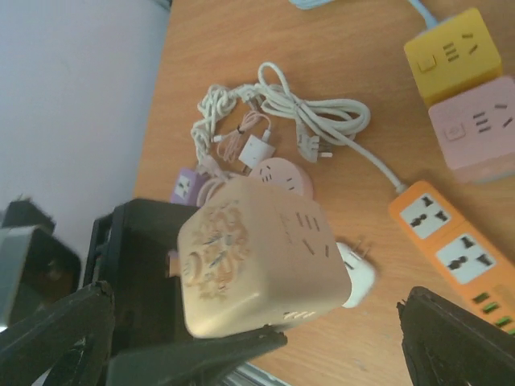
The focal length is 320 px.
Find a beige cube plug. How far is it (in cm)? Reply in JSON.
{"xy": [260, 259], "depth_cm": 11.5}
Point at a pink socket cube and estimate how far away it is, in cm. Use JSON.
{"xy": [472, 122], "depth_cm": 24.3}
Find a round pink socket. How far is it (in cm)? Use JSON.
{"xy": [279, 172], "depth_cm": 42.4}
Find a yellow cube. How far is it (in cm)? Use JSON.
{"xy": [455, 56], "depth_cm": 25.9}
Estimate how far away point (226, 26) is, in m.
0.598
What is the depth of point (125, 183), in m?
0.740
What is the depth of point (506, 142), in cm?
22.8
